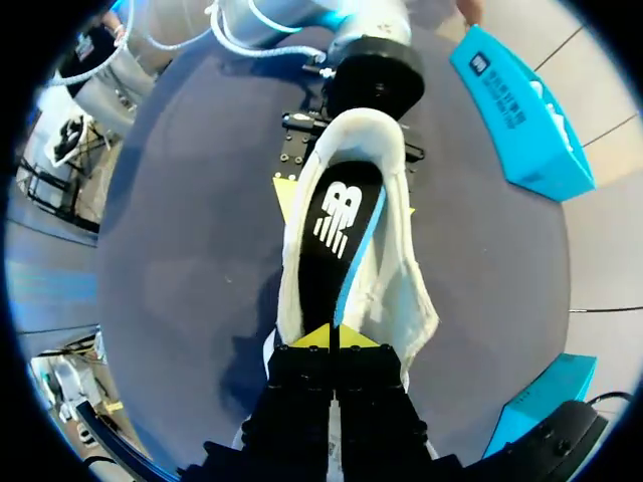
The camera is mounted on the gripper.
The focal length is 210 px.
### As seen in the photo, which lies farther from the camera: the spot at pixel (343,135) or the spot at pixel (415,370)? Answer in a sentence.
It would be the spot at pixel (415,370).

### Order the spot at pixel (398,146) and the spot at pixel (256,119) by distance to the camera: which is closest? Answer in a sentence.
It looks like the spot at pixel (398,146) is nearer.

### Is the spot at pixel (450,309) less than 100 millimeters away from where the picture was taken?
nope

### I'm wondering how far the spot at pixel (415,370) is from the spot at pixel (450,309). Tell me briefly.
80 millimeters or so.

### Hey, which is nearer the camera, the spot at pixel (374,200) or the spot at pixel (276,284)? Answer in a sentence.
The spot at pixel (374,200) is nearer.

